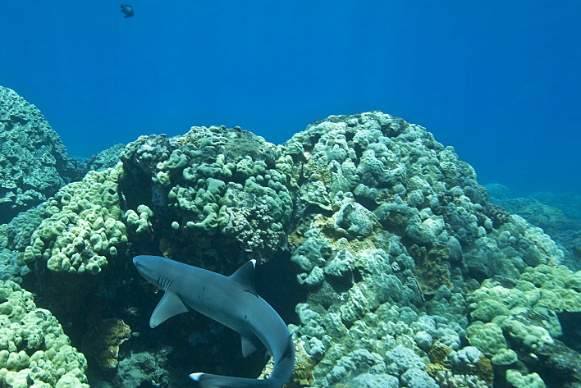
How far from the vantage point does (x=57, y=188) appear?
41.0 ft

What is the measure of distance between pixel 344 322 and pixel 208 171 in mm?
3254

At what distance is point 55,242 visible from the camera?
4.83 m

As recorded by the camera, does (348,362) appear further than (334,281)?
No

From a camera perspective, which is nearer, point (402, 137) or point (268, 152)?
point (268, 152)

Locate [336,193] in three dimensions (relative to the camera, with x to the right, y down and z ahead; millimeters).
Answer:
(932, 6, 7628)

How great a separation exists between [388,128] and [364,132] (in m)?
1.71

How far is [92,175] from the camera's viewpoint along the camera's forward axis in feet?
21.6

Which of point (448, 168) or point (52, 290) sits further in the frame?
point (448, 168)

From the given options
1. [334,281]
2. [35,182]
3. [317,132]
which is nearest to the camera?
[334,281]

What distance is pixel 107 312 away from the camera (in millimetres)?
5114

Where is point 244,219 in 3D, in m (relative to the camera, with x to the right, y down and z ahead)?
(-0.71, 0.39, 5.25)

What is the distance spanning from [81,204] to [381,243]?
5.43m

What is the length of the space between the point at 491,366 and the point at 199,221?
4.86 m

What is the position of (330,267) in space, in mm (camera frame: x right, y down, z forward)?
(657, 1278, 6106)

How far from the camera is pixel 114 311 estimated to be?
5158 millimetres

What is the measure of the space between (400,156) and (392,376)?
19.7 feet

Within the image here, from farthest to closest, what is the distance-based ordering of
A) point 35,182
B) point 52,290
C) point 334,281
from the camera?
point 35,182 > point 334,281 > point 52,290

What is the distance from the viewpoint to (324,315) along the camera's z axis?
226 inches

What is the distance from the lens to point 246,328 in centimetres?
379

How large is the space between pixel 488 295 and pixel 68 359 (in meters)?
6.88

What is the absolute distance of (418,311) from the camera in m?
6.53

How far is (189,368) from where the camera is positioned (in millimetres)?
5124
